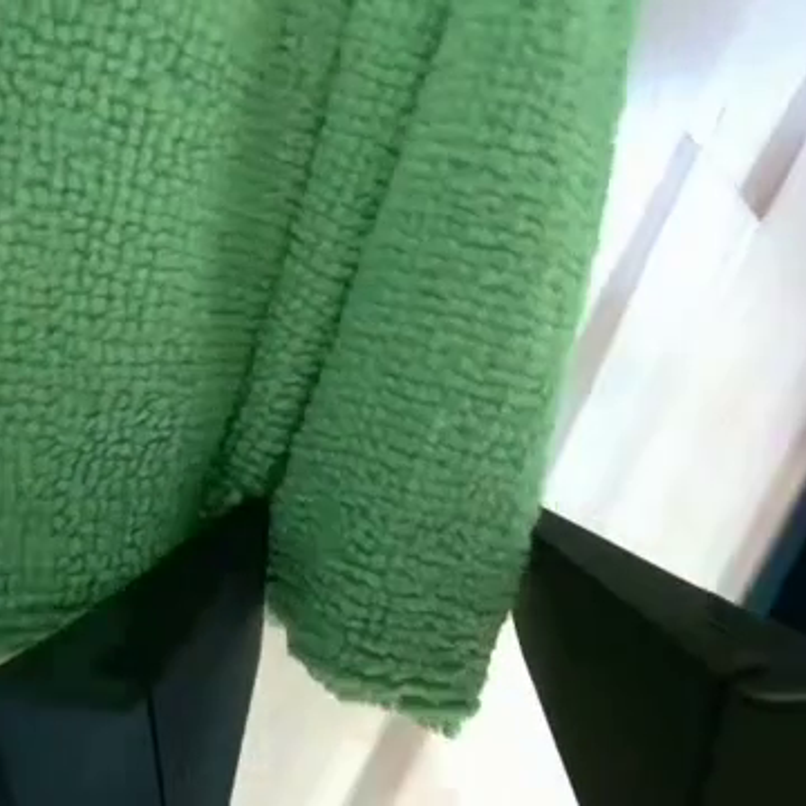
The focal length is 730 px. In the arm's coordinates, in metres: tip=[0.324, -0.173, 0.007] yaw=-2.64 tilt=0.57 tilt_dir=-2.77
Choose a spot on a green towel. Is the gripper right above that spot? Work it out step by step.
Green towel: pixel (68, 269)
Where the gripper would land: (377, 537)
Error right in the image ≈ -0.037 m
Error up in the image ≈ 0.043 m
Image right, in the arm's axes = (cos(yaw), sin(yaw)) = (cos(-2.64), sin(-2.64)) = (-0.877, -0.481)
Image up, in the arm's axes = (-sin(yaw), cos(yaw)) = (0.481, -0.877)
Move = error right × image right + error up × image up = -0.037 × (-0.877, -0.481) + 0.043 × (0.481, -0.877) = (0.053, -0.020) m
Goal = tip + move = (0.324, -0.173) + (0.053, -0.020) = (0.377, -0.193) m
Distance to move = √(0.053² + (-0.020)²) = 0.057 m
Lined up (within 0.02 m)? 0.057 ≥ 0.02, so no
